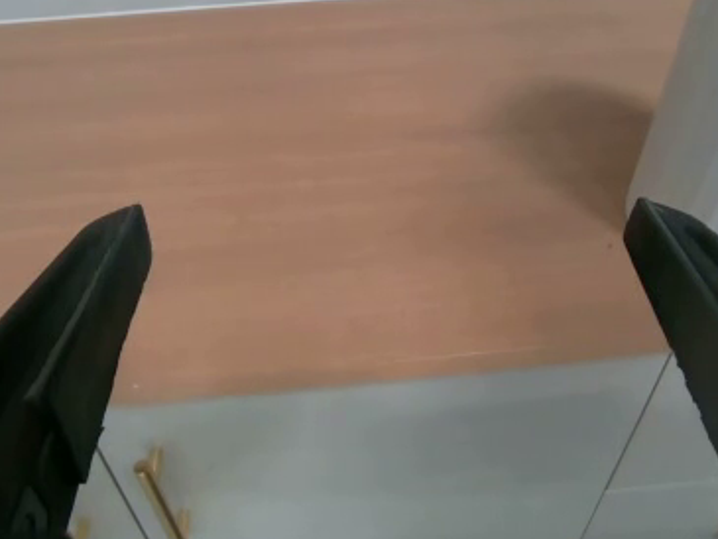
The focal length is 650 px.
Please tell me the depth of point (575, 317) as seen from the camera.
16.4 inches

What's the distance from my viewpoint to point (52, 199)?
20.0 inches

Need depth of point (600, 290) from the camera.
17.2 inches

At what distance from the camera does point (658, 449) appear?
21.5 inches

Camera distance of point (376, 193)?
20.2 inches

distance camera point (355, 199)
20.0 inches

